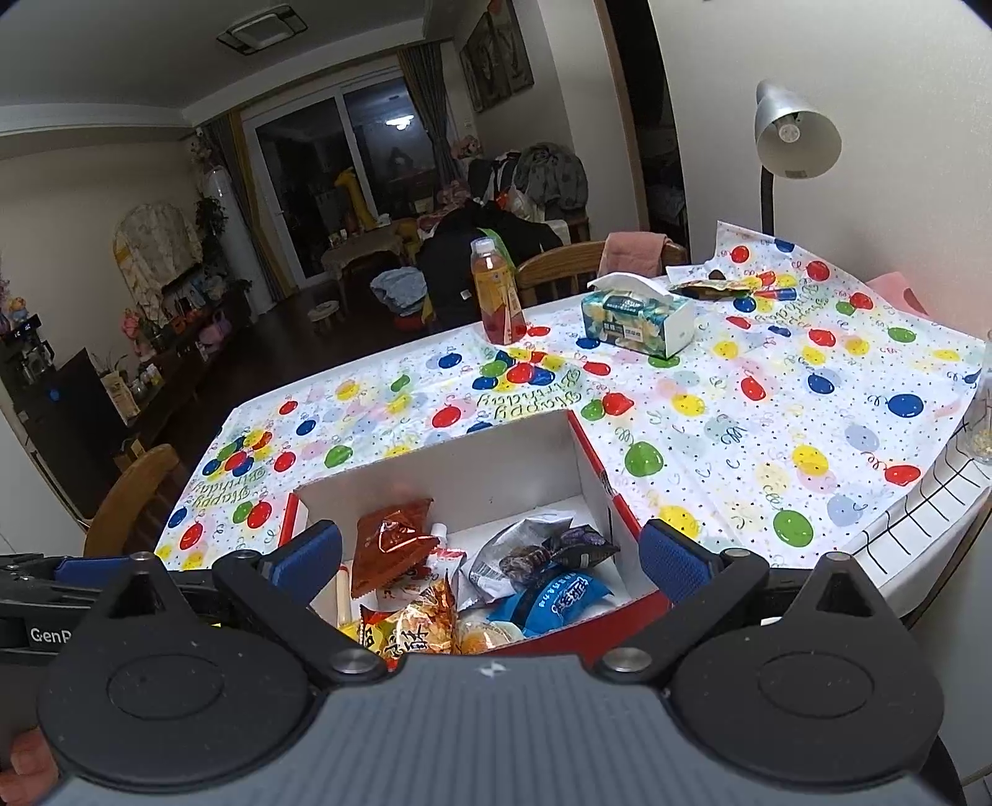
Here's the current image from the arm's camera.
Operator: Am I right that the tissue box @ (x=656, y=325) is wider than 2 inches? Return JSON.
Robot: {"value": true}
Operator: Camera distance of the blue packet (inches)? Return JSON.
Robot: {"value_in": 13.1}
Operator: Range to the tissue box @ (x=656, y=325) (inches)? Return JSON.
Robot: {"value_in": 24.3}
